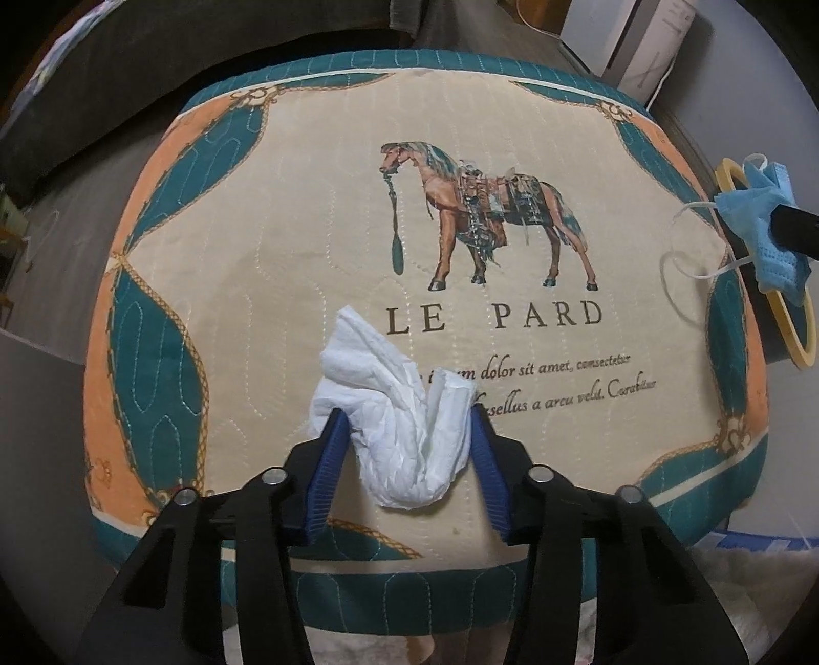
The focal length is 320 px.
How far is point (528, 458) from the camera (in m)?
0.086
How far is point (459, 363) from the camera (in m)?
0.135
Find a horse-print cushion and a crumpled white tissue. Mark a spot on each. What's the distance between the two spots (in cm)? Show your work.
Horse-print cushion: pixel (307, 230), depth ≈ 15.2 cm
Crumpled white tissue: pixel (405, 409), depth ≈ 11.6 cm
Offset in the image plane ≈ 9.7 cm
Depth offset = 15.2 - 11.6 = 3.6 cm
Distance = √(offset in the image plane² + depth offset²) = √(9.7² + 3.6²) = 10.3 cm
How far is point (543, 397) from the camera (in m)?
0.132
